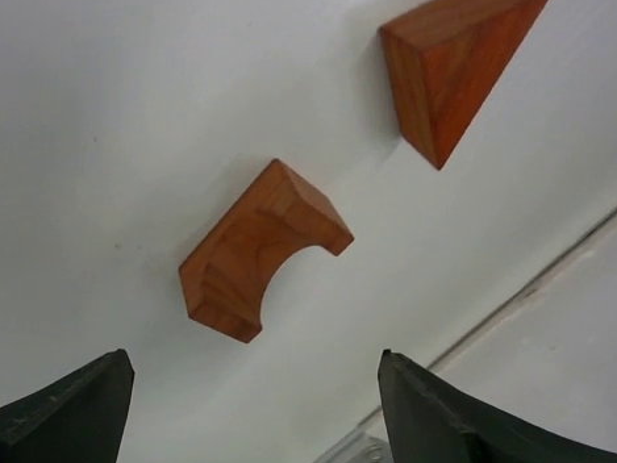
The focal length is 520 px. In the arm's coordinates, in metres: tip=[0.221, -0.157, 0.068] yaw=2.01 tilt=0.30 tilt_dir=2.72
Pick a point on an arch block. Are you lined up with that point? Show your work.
Arch block: at (262, 254)
Going straight down, the gripper lands at: (222, 260)
Error right in the picture ≈ 0.014 m
Error up in the picture ≈ 0.001 m
Picture right, in the arm's axes = (cos(yaw), sin(yaw)) = (cos(2.01), sin(2.01)) = (-0.425, 0.905)
Picture up, in the arm's axes = (-sin(yaw), cos(yaw)) = (-0.905, -0.425)
Move = error right × picture right + error up × picture up = 0.014 × (-0.425, 0.905) + 0.001 × (-0.905, -0.425) = (-0.007, 0.012) m
Target = tip + move = (0.221, -0.157) + (-0.007, 0.012) = (0.214, -0.145) m
Distance to move = √((-0.007)² + 0.012²) = 0.014 m
Lined up (within 0.02 m)? 0.014 < 0.02, so yes
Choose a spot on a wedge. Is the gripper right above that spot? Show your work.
Wedge: at (461, 57)
Going straight down, the gripper lands at: (222, 260)
Error right in the picture ≈ 0.071 m
Error up in the picture ≈ 0.069 m
Picture right, in the arm's axes = (cos(yaw), sin(yaw)) = (cos(2.01), sin(2.01)) = (-0.425, 0.905)
Picture up, in the arm's axes = (-sin(yaw), cos(yaw)) = (-0.905, -0.425)
Move = error right × picture right + error up × picture up = 0.071 × (-0.425, 0.905) + 0.069 × (-0.905, -0.425) = (-0.093, 0.035) m
Target = tip + move = (0.221, -0.157) + (-0.093, 0.035) = (0.128, -0.122) m
Distance to move = √((-0.093)² + 0.035²) = 0.099 m
Lined up (within 0.02 m)? 0.099 ≥ 0.02, so no
